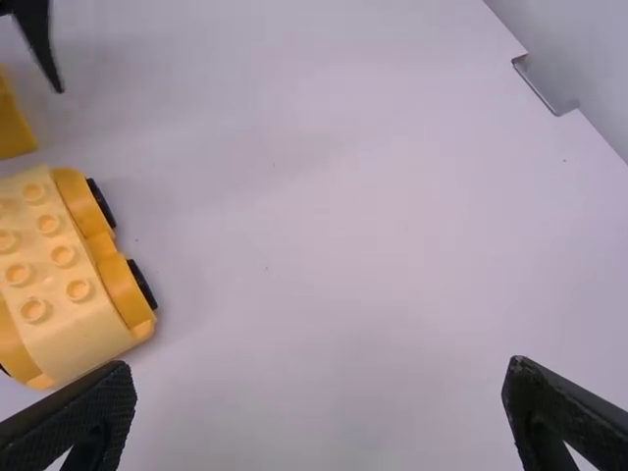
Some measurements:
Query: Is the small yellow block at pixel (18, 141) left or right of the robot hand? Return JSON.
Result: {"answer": "left"}
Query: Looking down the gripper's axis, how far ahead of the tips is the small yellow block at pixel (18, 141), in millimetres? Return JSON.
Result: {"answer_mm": 132}
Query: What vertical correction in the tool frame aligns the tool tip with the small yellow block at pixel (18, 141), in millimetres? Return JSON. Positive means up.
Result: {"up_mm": 32}
